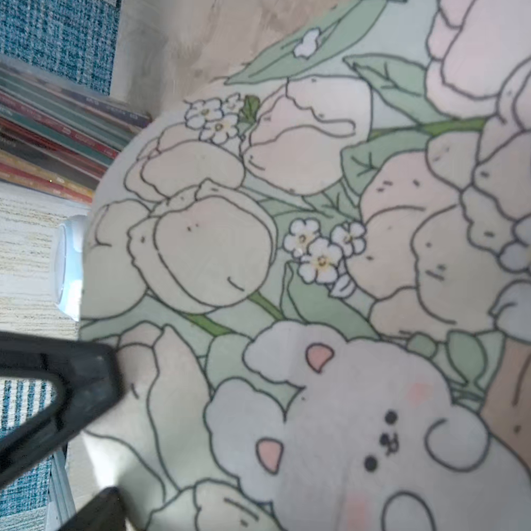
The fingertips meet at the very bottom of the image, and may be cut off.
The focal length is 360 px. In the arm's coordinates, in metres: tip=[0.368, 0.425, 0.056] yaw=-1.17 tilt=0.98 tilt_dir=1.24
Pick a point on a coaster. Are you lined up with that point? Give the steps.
Coaster: at (392, 324)
Spot straight below the gripper: (292, 512)
Gap right in the picture ≈ 0.024 m
Gap up in the picture ≈ 0.046 m
Picture right, in the arm's axes = (cos(yaw), sin(yaw)) = (cos(-1.17), sin(-1.17)) = (0.390, -0.921)
Picture up, in the arm's axes = (-sin(yaw), cos(yaw)) = (0.921, 0.390)
Move = gap right × picture right + gap up × picture up = 0.024 × (0.390, -0.921) + 0.046 × (0.921, 0.390) = (0.052, -0.004) m
Target = tip + move = (0.368, 0.425) + (0.052, -0.004) = (0.420, 0.421) m
Length of the move = √(0.052² + (-0.004)²) = 0.052 m
Lined up (within 0.02 m)? 0.052 ≥ 0.02, so no
